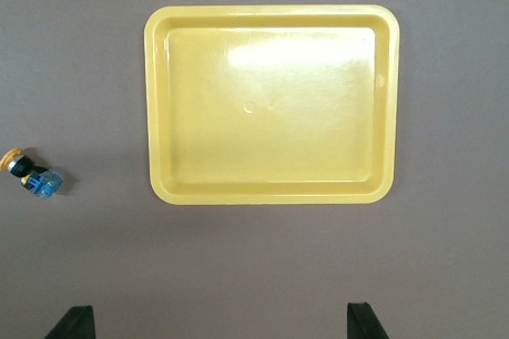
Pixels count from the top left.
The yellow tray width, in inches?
approx. 13.1 inches
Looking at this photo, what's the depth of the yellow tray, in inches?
approx. 23.5 inches
